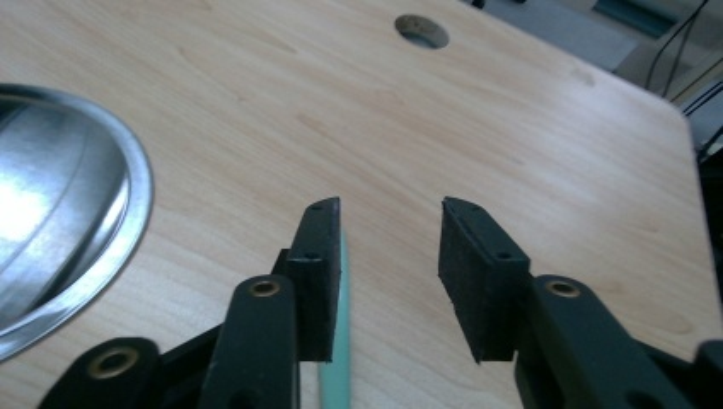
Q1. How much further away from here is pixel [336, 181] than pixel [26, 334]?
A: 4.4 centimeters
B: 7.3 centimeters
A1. B

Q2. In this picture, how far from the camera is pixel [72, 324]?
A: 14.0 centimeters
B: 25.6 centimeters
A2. A

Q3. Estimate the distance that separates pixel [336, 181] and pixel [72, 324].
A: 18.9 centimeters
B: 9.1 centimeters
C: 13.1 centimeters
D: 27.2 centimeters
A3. C

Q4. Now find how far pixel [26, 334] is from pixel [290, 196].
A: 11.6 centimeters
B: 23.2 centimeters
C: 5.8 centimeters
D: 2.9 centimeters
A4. A

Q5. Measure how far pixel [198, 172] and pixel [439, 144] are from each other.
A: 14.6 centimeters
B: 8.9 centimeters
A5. A

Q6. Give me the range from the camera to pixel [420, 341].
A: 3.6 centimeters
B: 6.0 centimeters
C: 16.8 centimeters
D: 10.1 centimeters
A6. C

